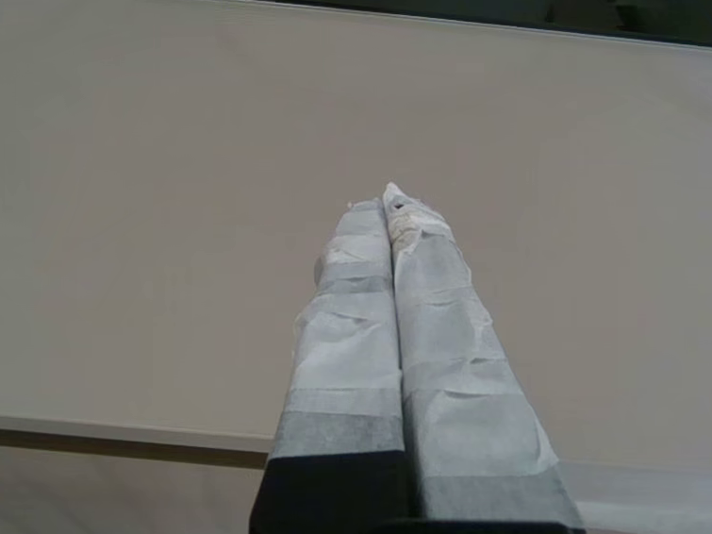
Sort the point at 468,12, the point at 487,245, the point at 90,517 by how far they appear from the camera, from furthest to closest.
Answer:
the point at 468,12 > the point at 487,245 > the point at 90,517

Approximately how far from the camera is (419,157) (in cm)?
30.6

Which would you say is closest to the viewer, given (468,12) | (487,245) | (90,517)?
(90,517)

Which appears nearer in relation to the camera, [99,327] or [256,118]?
[99,327]

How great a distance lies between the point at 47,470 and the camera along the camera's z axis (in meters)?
0.219

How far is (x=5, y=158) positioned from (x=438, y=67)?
23.2cm

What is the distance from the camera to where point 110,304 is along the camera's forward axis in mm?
250

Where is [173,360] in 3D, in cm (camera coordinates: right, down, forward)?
(-7.2, 3.7, 23.9)

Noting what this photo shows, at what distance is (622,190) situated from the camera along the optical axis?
30.4cm

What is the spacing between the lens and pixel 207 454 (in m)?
0.223

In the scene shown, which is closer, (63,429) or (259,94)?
(63,429)

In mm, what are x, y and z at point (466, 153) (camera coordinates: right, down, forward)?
(56, -58, 310)

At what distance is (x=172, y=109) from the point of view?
0.312 m

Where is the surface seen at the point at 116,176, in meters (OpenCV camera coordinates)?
(-0.115, -0.043, 0.286)

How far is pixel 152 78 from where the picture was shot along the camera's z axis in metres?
0.323

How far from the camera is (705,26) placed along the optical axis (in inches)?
14.90

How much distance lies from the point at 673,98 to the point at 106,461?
1.117ft

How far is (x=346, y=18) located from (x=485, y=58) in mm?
86

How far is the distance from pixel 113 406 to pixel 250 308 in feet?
0.212

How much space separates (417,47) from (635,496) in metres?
0.254

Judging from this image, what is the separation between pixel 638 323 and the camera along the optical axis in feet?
0.866

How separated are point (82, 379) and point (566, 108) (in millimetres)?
275
